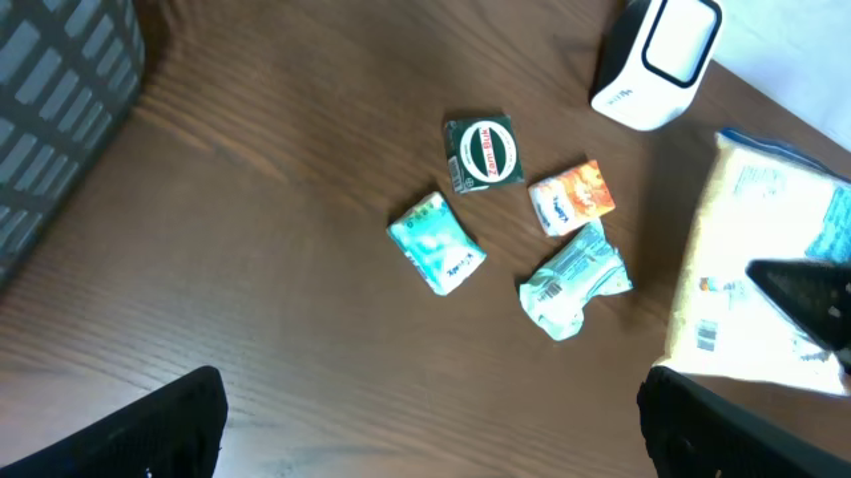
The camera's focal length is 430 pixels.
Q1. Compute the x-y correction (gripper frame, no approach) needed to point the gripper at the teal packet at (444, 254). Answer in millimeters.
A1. right 14, down 97

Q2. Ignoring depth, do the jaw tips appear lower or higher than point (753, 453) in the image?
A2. higher

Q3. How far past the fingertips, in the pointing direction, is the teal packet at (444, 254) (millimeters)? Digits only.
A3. 247

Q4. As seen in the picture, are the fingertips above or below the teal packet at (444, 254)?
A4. below

